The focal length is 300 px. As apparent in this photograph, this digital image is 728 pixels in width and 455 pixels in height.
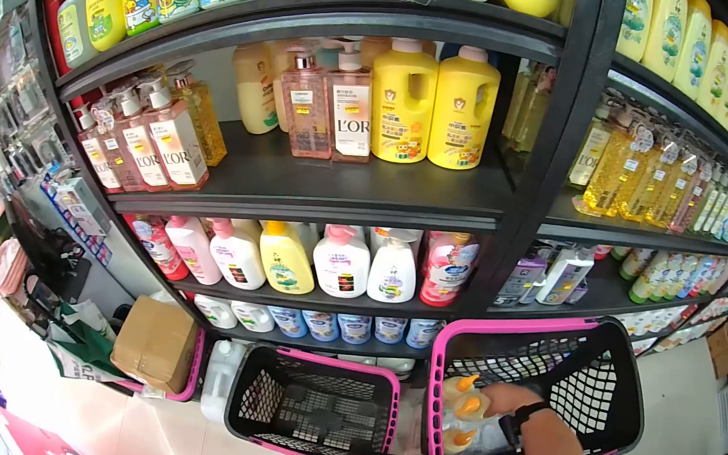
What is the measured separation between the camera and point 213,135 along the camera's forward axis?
503mm

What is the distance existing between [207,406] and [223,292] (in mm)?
457

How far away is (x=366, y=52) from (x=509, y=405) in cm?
72.8

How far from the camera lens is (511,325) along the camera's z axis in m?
0.562

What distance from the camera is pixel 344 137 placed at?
0.495 meters

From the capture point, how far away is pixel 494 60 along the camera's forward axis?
0.450 metres

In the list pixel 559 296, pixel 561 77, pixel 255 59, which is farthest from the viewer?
pixel 559 296

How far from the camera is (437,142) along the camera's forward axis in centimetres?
50.0

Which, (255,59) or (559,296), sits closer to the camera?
(255,59)

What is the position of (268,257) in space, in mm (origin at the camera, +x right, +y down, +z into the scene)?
(-209, 64, 631)

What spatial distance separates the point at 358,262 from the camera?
631mm

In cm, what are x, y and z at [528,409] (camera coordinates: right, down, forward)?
(30.2, 33.5, 41.6)

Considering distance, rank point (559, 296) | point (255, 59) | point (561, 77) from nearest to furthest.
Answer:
point (561, 77)
point (255, 59)
point (559, 296)

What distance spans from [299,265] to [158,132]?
1.345 ft

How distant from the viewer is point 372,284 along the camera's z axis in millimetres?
683

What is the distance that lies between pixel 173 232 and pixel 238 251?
17.2 centimetres

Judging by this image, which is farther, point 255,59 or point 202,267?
point 202,267

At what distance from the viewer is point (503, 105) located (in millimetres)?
578

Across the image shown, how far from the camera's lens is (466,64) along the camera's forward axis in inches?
15.34

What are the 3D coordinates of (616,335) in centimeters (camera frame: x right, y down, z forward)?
(68.9, 28.9, 55.9)

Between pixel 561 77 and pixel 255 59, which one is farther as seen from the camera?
pixel 255 59

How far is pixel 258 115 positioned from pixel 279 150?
92mm

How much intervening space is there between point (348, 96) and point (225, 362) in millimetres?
1018
